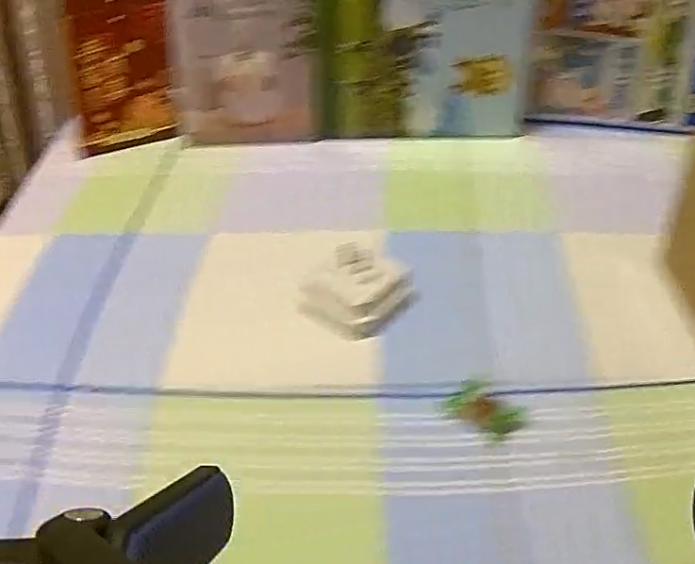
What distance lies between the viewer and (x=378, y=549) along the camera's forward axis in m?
0.362

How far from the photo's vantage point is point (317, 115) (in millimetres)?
673

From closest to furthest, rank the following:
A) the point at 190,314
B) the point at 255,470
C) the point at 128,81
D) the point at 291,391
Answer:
the point at 255,470 < the point at 291,391 < the point at 190,314 < the point at 128,81

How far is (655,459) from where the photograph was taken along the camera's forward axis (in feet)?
1.296

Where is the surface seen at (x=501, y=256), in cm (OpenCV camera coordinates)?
(12.1, -2.1, 55.1)

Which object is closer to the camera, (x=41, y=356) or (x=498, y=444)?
(x=498, y=444)

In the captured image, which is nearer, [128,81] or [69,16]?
[69,16]

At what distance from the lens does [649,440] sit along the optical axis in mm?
407

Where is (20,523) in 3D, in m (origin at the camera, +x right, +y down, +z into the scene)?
(-0.201, 0.140, 0.373)

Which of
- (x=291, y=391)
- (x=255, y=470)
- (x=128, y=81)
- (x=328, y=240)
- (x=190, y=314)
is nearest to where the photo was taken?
(x=255, y=470)

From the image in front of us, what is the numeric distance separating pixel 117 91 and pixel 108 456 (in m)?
0.382

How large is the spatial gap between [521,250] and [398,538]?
0.277 metres

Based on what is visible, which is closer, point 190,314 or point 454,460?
point 454,460

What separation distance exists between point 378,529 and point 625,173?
0.449 metres

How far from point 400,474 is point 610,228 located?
310 mm

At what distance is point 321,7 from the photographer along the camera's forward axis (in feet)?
1.969

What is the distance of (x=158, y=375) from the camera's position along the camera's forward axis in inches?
18.31

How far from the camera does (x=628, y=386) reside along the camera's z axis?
0.443 m

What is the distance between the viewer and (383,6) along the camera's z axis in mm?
601

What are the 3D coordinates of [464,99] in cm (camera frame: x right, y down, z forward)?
(11.0, -17.8, 66.5)

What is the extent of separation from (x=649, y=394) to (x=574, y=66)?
0.384m

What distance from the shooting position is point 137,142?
0.689m

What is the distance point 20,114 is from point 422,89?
1316mm
